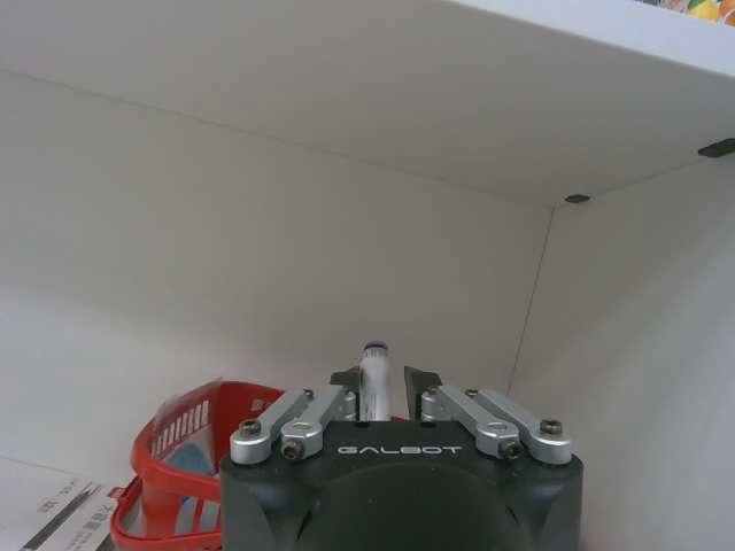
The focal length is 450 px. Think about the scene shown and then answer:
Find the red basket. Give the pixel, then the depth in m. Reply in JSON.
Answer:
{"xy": [184, 454], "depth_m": 0.306}

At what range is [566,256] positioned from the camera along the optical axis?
0.353 meters

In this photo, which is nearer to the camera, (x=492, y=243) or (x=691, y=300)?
(x=691, y=300)

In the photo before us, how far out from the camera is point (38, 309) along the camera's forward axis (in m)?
0.385

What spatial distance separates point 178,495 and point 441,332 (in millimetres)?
246

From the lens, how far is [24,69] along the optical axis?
366 millimetres

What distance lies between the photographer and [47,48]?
0.302 metres

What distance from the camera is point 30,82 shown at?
0.381 meters

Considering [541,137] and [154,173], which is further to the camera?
[154,173]

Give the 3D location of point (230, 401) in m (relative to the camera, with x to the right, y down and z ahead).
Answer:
(-0.108, 0.099, 0.365)

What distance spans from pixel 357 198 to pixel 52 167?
0.265 metres

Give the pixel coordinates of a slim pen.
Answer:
(372, 373)

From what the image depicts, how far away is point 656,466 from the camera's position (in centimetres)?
21.0

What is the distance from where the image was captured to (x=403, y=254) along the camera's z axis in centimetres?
39.3

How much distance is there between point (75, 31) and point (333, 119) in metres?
0.160

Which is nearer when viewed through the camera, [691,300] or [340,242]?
[691,300]

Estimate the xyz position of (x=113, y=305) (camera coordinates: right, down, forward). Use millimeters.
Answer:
(-217, 23, 387)

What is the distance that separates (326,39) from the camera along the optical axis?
0.663 feet

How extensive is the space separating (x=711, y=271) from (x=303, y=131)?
0.894ft
